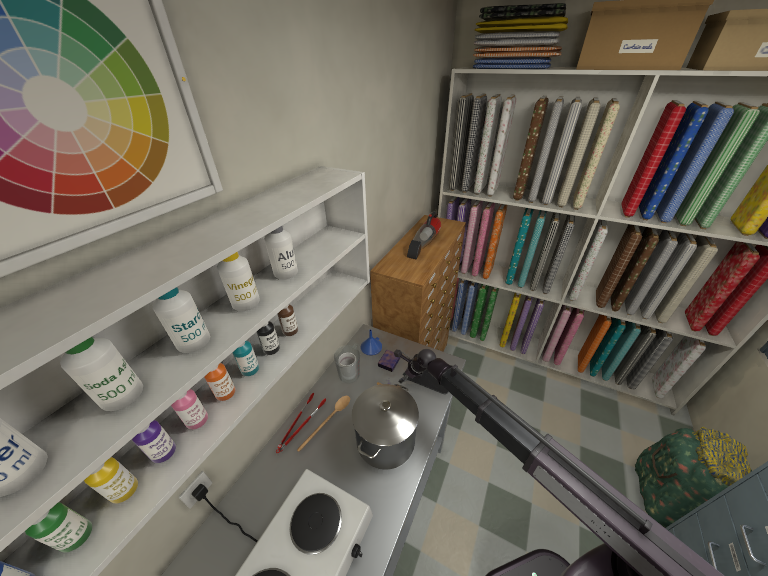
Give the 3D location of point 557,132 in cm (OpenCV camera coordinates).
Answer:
(105.9, -95.0, 192.1)

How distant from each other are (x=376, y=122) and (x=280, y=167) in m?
0.622

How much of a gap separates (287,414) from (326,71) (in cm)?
130.9

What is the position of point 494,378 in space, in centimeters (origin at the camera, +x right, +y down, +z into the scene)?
(89.6, 73.4, 255.2)

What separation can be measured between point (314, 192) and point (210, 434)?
0.687 meters

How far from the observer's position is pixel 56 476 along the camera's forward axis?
50.5 centimetres

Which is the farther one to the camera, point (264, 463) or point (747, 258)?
point (747, 258)

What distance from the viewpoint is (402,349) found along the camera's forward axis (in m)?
1.650

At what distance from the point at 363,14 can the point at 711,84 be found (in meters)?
1.730

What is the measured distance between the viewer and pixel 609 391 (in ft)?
8.012

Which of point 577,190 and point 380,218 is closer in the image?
point 380,218

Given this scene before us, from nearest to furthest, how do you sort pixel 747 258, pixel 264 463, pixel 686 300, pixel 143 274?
pixel 143 274
pixel 264 463
pixel 747 258
pixel 686 300

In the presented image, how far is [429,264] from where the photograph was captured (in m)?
1.715

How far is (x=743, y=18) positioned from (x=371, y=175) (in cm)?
156.8

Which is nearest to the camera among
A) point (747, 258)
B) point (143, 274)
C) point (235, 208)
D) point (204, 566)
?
point (143, 274)

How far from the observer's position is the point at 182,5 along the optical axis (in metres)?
0.617

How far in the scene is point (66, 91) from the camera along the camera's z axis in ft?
1.638

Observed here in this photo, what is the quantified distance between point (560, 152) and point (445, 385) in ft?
4.852

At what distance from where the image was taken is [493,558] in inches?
64.86

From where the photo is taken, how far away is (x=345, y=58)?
1.085m

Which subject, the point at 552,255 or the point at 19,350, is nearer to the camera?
the point at 19,350

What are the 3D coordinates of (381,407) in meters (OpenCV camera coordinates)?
(-0.009, 0.423, 1.112)

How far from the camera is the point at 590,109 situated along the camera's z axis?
1.597 meters
